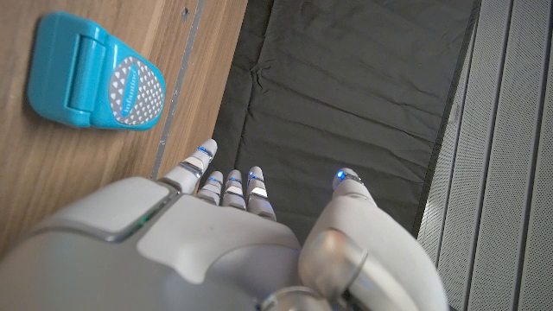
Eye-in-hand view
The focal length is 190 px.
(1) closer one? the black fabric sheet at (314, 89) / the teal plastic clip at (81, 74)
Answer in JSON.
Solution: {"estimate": "teal plastic clip"}
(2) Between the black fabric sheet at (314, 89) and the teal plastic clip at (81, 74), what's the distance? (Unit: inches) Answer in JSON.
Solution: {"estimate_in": 26.0}
